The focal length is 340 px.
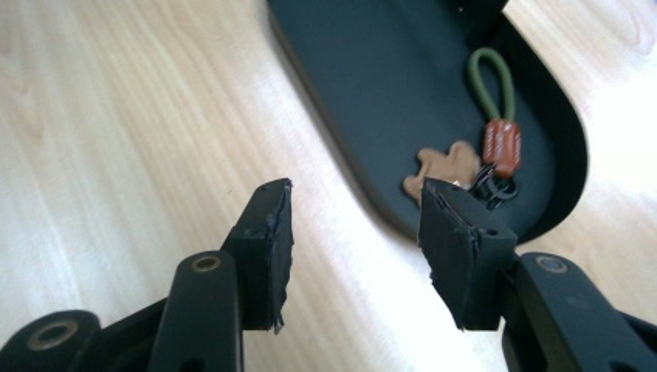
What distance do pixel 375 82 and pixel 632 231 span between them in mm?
211

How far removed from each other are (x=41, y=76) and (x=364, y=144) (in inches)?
9.75

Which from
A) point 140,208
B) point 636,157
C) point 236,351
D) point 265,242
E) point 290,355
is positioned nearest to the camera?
point 236,351

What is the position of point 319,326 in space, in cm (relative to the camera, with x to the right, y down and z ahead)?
(-0.5, 8.8, 21.0)

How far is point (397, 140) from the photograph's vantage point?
246mm

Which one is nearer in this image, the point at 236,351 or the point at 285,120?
the point at 236,351

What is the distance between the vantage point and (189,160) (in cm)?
23.7

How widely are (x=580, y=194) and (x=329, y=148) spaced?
0.166 metres

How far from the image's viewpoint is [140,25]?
0.267 metres

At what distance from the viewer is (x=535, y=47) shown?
277mm

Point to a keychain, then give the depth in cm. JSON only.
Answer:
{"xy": [487, 148], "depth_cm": 24.2}

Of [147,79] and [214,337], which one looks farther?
[147,79]

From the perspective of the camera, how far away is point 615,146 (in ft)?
0.831

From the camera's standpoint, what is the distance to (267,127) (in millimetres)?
246

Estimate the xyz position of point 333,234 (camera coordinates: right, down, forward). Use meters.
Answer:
(0.004, 0.033, 0.226)

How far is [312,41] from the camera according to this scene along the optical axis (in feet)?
0.875

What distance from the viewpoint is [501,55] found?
26.2 cm

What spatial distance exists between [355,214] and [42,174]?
0.711ft
